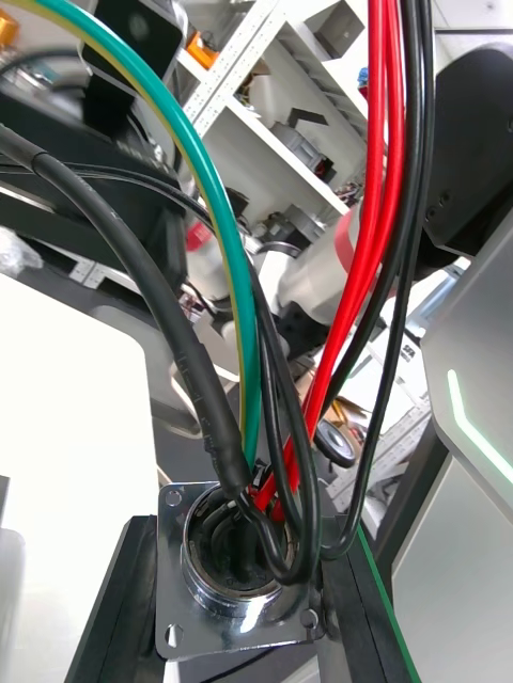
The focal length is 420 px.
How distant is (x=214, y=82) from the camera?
6.657 feet

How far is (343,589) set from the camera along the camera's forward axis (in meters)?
0.085

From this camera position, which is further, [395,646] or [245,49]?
[245,49]

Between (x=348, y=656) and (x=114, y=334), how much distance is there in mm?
915

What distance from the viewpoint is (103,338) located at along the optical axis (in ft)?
2.876

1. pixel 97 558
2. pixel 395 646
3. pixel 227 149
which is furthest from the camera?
pixel 227 149

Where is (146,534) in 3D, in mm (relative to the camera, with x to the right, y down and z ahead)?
(-25, 45, 97)

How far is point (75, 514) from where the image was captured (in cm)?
52.8

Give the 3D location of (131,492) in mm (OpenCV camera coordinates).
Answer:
(-178, 226, 616)

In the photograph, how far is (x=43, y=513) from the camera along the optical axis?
0.500 meters

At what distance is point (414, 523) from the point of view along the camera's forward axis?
0.200 metres

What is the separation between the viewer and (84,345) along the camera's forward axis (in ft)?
2.675

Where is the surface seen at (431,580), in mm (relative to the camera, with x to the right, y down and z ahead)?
(77, 105, 180)

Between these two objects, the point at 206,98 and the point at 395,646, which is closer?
the point at 395,646

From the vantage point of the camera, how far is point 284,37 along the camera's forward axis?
7.283 feet

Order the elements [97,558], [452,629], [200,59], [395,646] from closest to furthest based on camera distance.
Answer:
[395,646]
[452,629]
[97,558]
[200,59]

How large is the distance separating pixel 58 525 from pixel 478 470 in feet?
1.649

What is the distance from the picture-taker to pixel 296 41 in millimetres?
2172

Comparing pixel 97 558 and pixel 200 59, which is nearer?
pixel 97 558

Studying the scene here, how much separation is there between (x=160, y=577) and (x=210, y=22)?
273.5cm

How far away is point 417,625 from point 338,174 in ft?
9.808

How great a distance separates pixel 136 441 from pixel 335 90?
2471 millimetres

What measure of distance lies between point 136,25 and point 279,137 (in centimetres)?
242.6
